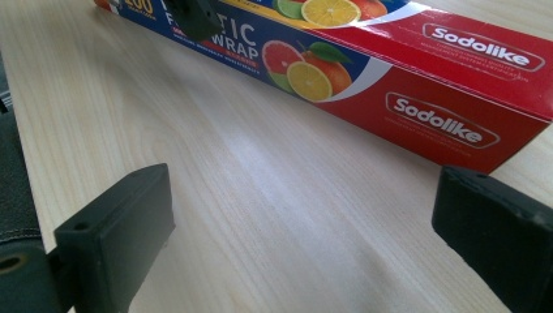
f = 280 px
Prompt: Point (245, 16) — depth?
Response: Roughly 6.6 inches from the viewpoint.

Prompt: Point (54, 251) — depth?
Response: Roughly 2.4 inches from the viewpoint.

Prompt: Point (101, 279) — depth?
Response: Roughly 2.4 inches from the viewpoint.

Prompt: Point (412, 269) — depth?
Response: Roughly 5.1 inches from the viewpoint.

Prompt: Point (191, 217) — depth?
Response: Roughly 5.9 inches from the viewpoint.

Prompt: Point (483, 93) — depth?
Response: Roughly 4.7 inches from the viewpoint.

